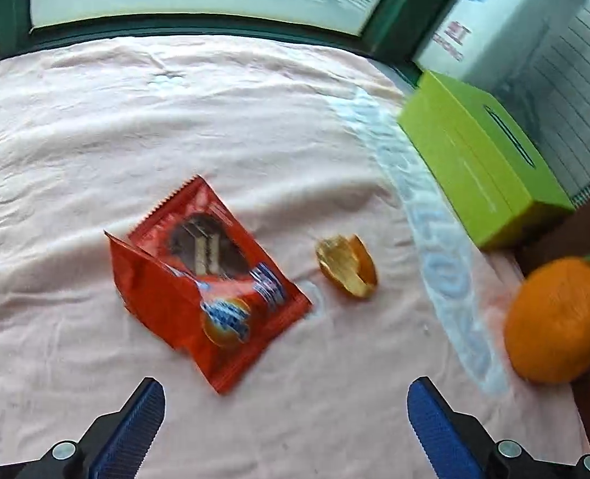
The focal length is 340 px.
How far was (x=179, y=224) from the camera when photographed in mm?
205

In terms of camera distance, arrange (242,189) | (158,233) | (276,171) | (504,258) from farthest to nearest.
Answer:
(504,258), (276,171), (242,189), (158,233)

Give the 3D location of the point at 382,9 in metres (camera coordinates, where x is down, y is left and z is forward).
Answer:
(-0.438, -0.164, 0.511)

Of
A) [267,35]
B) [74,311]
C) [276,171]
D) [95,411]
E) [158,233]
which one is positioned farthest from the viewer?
[267,35]

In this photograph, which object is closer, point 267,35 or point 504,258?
point 504,258

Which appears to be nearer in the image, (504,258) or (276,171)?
(276,171)

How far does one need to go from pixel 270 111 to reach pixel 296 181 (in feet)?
0.355

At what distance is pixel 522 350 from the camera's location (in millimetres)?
238

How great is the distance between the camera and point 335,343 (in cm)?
21.3

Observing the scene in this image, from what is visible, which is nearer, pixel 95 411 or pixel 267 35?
pixel 95 411

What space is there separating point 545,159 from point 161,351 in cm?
110.6

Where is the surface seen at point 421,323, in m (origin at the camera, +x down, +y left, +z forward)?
(0.064, -0.100, 0.246)

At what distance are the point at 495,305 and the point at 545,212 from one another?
0.118 metres

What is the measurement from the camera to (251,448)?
0.158 metres

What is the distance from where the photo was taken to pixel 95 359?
0.156 m

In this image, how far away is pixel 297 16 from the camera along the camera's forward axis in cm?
49.8

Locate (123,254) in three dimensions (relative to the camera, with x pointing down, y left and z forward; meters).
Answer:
(0.006, 0.095, 0.172)

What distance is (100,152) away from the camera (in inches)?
9.38

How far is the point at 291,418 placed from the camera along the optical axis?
0.574ft

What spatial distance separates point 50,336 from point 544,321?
1.170ft

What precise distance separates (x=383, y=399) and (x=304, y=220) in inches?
5.65

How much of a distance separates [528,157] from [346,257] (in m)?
0.276

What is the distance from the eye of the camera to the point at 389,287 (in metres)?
0.255
